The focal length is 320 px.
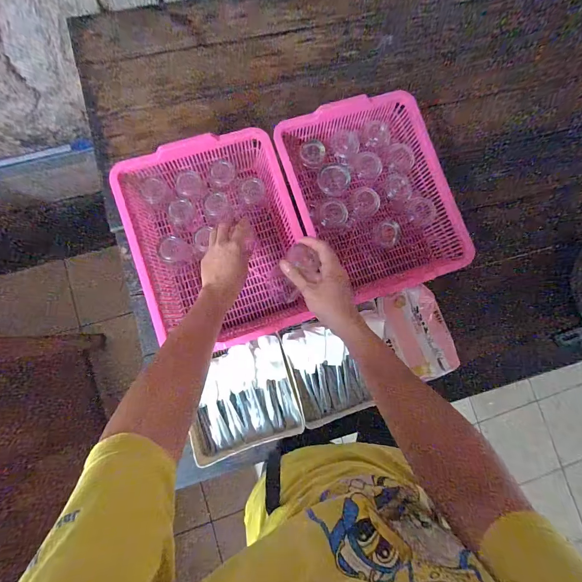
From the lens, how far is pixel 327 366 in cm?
65.1

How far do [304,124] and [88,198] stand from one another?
113.4 cm

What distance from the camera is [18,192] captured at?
1.237m

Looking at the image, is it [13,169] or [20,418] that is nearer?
[20,418]

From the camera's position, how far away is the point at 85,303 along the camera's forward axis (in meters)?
1.325

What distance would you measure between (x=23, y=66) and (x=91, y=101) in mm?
407

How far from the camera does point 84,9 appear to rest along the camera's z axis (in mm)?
804

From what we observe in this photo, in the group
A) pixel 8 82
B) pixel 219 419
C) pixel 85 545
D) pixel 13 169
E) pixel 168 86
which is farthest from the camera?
pixel 13 169

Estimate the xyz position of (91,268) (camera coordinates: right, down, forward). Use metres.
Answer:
(-0.819, -0.093, 1.321)

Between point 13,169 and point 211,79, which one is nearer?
point 211,79

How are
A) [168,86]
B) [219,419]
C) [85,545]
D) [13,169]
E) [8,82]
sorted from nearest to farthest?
1. [85,545]
2. [219,419]
3. [168,86]
4. [8,82]
5. [13,169]

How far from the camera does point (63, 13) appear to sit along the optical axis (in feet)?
2.651

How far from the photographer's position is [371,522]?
0.318 metres

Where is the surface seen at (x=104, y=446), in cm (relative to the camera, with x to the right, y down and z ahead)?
(-17.3, 14.4, 29.8)

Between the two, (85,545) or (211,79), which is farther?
(211,79)

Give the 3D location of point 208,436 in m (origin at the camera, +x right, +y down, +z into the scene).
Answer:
(-0.164, 0.290, 0.640)

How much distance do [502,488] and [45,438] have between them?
0.884 m

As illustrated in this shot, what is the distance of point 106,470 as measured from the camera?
28.0cm

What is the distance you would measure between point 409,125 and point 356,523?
0.706 metres

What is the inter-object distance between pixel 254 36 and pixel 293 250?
603 millimetres

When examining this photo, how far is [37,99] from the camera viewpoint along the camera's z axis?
1015 millimetres

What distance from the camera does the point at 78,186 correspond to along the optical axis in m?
1.317

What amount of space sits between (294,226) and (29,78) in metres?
0.980
